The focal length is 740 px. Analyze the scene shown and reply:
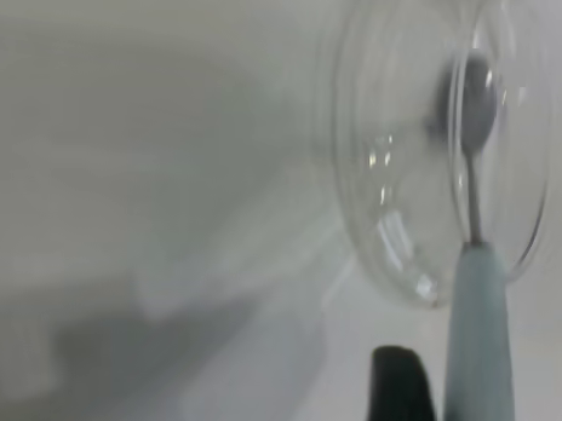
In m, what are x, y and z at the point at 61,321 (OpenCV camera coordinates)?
(-0.033, 0.017, 0.113)

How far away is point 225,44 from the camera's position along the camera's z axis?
14.1cm

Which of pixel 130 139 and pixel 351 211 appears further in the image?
pixel 351 211

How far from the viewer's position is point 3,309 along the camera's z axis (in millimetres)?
105

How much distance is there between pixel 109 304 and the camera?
0.394ft

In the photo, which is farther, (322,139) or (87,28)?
(322,139)

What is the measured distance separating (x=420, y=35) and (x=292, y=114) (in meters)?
0.07

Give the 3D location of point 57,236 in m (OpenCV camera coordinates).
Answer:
(-0.033, 0.004, 0.111)

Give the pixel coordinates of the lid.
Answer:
[428, 162]

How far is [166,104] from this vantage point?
0.423 feet

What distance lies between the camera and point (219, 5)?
0.457ft

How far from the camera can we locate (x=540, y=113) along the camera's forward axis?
0.30m

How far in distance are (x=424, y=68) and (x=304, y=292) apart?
8.3cm

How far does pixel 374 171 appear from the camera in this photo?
190 millimetres

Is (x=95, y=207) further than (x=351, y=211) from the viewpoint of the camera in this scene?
No

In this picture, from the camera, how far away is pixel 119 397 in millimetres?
123

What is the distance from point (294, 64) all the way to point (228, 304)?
0.176 ft

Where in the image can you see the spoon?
(480, 356)
